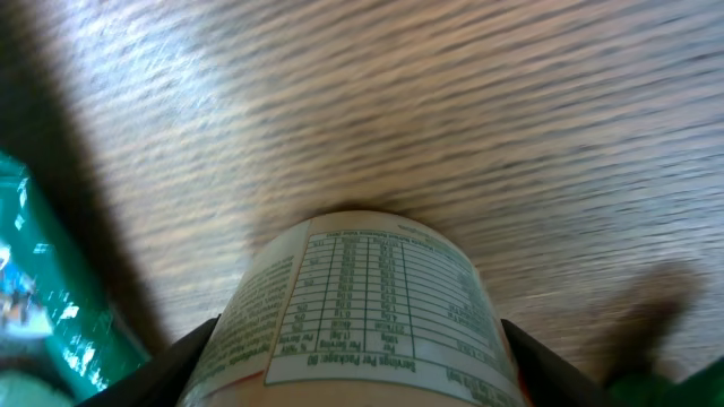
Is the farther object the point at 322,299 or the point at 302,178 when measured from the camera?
the point at 302,178

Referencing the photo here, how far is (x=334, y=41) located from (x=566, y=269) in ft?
0.27

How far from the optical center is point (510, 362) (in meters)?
0.07

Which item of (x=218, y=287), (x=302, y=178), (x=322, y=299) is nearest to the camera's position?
(x=322, y=299)

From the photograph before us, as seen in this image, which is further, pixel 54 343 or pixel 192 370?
pixel 54 343

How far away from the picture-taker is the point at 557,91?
76 millimetres

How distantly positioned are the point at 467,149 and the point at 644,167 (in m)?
0.04

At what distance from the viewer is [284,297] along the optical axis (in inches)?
2.79

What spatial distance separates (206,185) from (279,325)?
47 mm

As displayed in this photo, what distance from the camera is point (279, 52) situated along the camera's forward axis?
78 mm

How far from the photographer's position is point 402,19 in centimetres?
7.3

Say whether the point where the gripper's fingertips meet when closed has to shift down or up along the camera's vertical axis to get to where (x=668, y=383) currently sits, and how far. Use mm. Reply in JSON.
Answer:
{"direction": "down", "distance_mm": 20}

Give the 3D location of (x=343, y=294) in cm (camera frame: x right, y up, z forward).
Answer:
(-0.3, -1.7, 6.8)

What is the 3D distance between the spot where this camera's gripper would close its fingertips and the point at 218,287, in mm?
46

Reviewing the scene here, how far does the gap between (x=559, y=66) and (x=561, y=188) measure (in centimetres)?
2.8

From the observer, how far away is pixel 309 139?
0.09m

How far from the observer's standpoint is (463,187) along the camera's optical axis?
0.09m

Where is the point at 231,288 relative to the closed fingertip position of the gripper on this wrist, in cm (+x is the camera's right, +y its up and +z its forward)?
(-3.8, 0.9, 1.6)

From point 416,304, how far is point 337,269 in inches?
0.67

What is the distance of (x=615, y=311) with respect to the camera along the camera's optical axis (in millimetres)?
103

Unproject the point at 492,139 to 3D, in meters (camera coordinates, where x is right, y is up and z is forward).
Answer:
(0.030, 0.014, 0.082)

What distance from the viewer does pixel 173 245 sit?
105 millimetres

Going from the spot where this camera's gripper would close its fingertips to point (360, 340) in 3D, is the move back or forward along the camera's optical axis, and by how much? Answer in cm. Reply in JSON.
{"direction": "back", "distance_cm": 3.5}

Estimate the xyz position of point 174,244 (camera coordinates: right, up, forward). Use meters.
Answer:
(-0.053, -0.012, 0.105)

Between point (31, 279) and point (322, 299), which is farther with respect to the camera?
point (31, 279)

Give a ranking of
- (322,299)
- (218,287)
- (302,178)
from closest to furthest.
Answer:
(322,299)
(302,178)
(218,287)

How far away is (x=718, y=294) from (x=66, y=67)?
0.565ft
